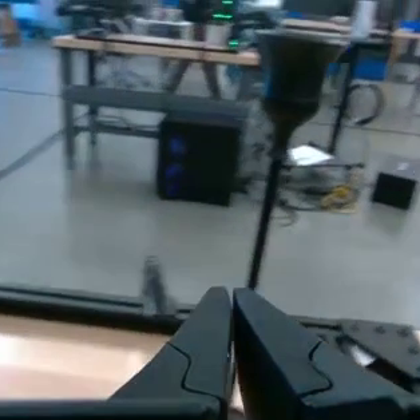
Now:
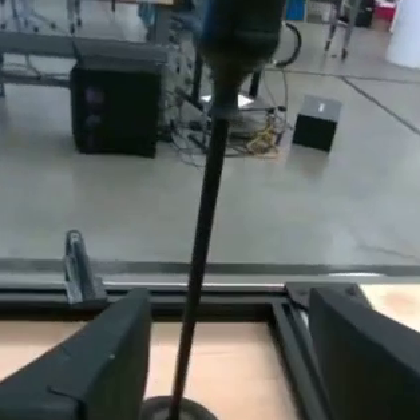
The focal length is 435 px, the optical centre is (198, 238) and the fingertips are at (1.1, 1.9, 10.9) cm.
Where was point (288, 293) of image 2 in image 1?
[341, 328]
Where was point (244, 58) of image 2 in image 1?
[296, 117]
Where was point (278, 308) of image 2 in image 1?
[331, 340]
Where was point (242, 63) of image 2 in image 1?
[294, 122]
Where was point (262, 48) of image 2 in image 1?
[308, 106]
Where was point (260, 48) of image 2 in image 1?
[306, 106]
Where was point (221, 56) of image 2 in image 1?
[278, 111]
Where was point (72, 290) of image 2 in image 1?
[148, 306]
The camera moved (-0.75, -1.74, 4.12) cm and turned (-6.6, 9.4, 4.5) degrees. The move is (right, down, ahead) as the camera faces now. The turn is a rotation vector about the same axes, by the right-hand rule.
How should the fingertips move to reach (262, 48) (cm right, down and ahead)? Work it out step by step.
Match in image 1: (308, 106)
Lens distortion: small
With the camera's turn undone = (308, 106) rotated by (6.6, -9.4, -4.5) degrees = (225, 48)
Parallax in x = 225 - 262 = -37 px
Pixels from centre = 225 - 198 = 27 px
Depth = (focal length * move right - pixels from centre * move ahead) / parallax = (435 * (-0.75) - 27 * 4.12) / (-37) = (-326.25 - 111.24) / (-37) = -437.49 / (-37) = 11.8 cm
Right of the camera = (x - centre x) * depth / focal length = (262 - 198) * 11.8 / 435 = 1.7 cm
Down from the camera = (y - centre y) * depth / focal length = (48 - 238) * 11.8 / 435 = -5.2 cm
From the fingertips = (right, down, depth) - fingertips = (1.7, -5.2, 11.8) - (1.1, 1.9, 10.9) = (0.6, -7.1, 0.9) cm
Between the fingers? no
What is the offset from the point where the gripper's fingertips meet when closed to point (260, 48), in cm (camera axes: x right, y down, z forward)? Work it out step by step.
Match in image 1: (306, 106)
Lens distortion: small
With the camera's turn undone = (306, 106) rotated by (6.6, -9.4, -4.5) degrees = (223, 48)
Parallax in x = 223 - 260 = -37 px
Pixels from centre = 223 - 198 = 25 px
Depth = (focal length * move right - pixels from centre * move ahead) / parallax = (435 * (-0.75) - 25 * 4.12) / (-37) = (-326.25 - 103) / (-37) = -429.25 / (-37) = 11.6 cm
Right of the camera = (x - centre x) * depth / focal length = (260 - 198) * 11.6 / 435 = 1.7 cm
Down from the camera = (y - centre y) * depth / focal length = (48 - 238) * 11.6 / 435 = -5.1 cm
From the fingertips = (right, down, depth) - fingertips = (1.7, -5.1, 11.6) - (1.1, 1.9, 10.9) = (0.6, -7.0, 0.7) cm
Between the fingers? no
